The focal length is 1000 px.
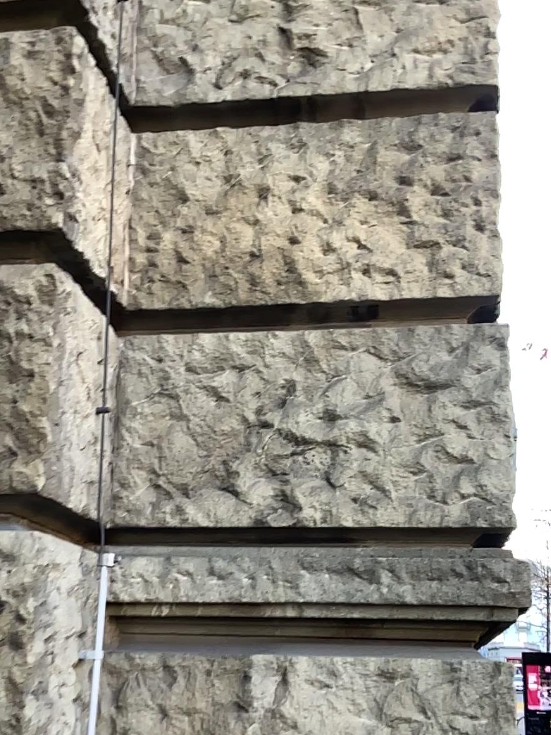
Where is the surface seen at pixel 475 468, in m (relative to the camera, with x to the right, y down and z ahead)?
(0.41, 0.21, 2.06)

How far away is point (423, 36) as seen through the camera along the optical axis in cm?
239

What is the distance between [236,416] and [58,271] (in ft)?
1.69

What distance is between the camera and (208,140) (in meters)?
2.40

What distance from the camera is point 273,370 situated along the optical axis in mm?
2201

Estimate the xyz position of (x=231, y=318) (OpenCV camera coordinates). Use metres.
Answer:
(-0.10, -0.11, 2.30)

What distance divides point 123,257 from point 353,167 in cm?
56

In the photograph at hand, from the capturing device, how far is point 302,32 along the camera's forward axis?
2.45 m

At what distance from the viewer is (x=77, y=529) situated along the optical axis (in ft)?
6.41

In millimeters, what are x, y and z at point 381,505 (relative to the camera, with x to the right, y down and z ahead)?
(223, 291, 2078)

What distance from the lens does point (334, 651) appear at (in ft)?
6.51

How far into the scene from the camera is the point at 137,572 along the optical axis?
81.2 inches

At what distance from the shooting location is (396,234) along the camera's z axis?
2.25m

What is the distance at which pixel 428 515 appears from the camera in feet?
6.74

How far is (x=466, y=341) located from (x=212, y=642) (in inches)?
33.0

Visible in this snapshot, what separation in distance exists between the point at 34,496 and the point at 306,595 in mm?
584
